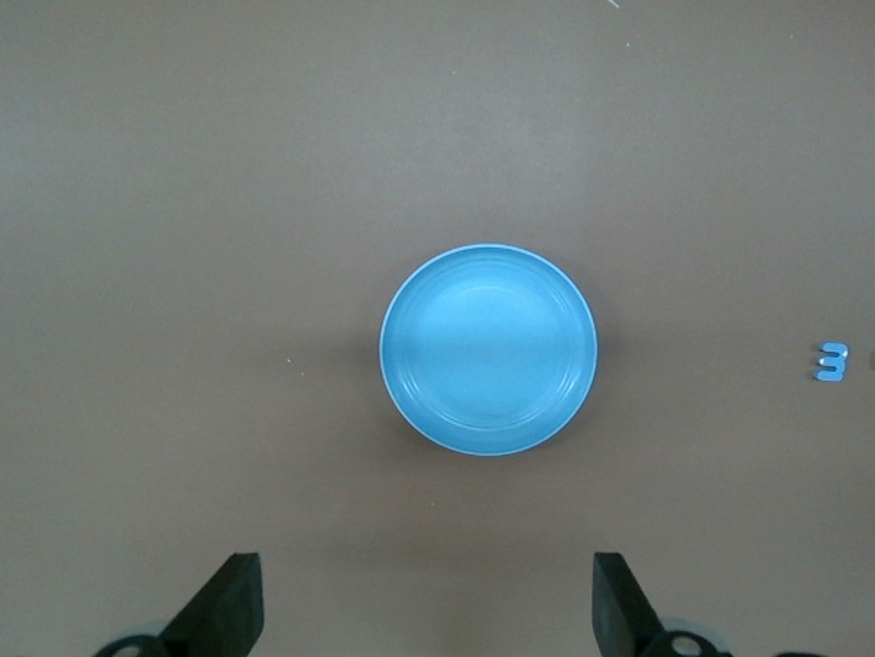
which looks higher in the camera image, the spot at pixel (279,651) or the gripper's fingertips the gripper's fingertips
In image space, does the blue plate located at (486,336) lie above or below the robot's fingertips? above
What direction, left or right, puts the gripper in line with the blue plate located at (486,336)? right
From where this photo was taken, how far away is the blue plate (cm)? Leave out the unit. 52.6
